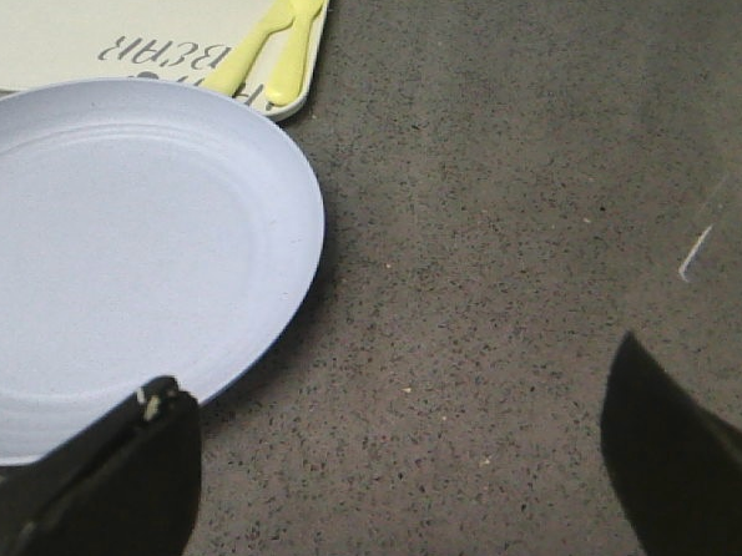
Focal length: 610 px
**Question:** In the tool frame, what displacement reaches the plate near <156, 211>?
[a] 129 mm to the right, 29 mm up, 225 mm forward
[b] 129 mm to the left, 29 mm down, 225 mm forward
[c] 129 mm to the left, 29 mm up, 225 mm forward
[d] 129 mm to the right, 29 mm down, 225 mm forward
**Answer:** [b] 129 mm to the left, 29 mm down, 225 mm forward

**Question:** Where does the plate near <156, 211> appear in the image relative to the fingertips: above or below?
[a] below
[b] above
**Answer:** [b] above

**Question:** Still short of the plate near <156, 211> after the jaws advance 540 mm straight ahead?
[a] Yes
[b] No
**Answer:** [b] No

